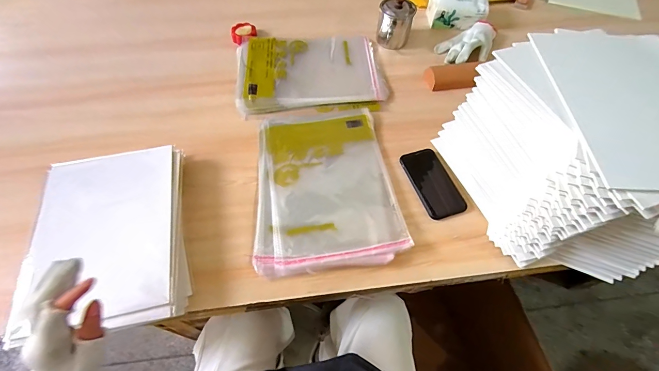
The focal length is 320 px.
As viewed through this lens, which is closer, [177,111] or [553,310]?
[177,111]

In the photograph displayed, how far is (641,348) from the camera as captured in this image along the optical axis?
1.22m

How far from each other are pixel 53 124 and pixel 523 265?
97.1 cm

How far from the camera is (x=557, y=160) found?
0.42 m

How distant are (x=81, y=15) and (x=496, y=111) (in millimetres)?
1123

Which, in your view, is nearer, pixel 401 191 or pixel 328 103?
pixel 401 191

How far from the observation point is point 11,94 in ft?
2.40

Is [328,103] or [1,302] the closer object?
[1,302]

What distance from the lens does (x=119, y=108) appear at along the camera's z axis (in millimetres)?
747

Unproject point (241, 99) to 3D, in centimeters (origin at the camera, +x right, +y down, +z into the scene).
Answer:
(-19.5, -19.0, 71.3)

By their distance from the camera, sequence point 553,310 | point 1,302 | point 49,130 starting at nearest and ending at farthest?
point 1,302, point 49,130, point 553,310

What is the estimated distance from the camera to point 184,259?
51.6cm

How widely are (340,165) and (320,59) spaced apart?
0.31 meters

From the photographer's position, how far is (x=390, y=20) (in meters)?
0.79

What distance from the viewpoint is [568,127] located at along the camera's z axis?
1.359 feet

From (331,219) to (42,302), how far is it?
39.4 centimetres

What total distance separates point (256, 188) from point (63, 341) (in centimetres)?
35.5

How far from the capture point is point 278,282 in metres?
0.53

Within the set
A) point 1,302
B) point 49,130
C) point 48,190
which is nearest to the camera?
point 1,302

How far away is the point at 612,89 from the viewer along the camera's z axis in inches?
21.37

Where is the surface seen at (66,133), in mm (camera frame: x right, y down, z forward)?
(-555, -109, 680)

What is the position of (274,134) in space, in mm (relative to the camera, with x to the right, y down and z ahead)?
(-115, -106, 675)

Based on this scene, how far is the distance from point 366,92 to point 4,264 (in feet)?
2.40
